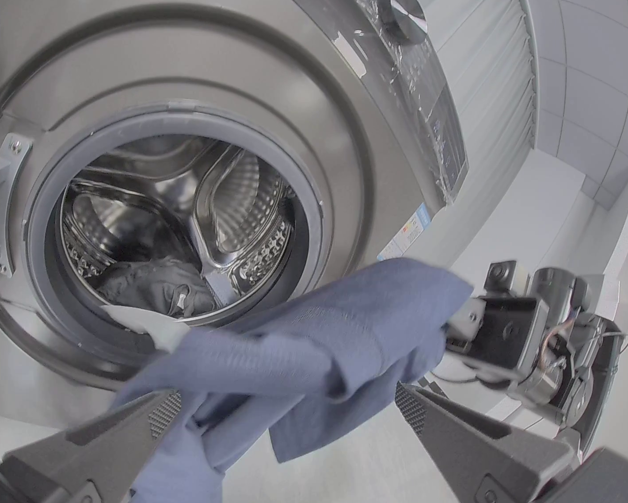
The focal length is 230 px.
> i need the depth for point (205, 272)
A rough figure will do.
Approx. 22 in.
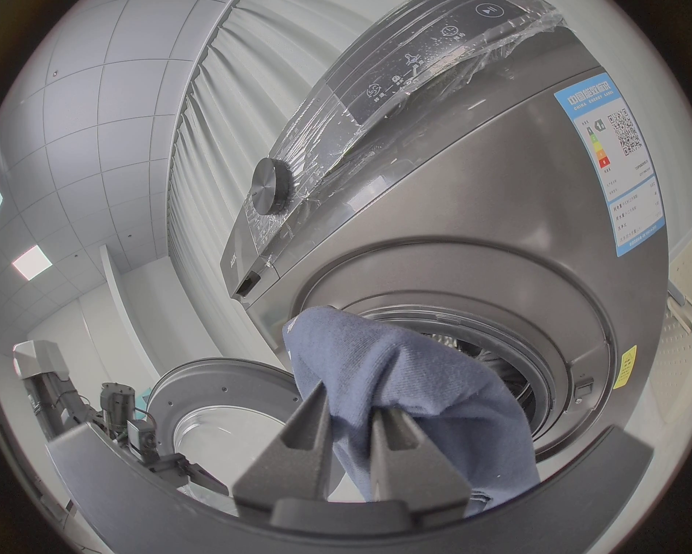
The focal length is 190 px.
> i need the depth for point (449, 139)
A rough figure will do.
Approx. 4 in.
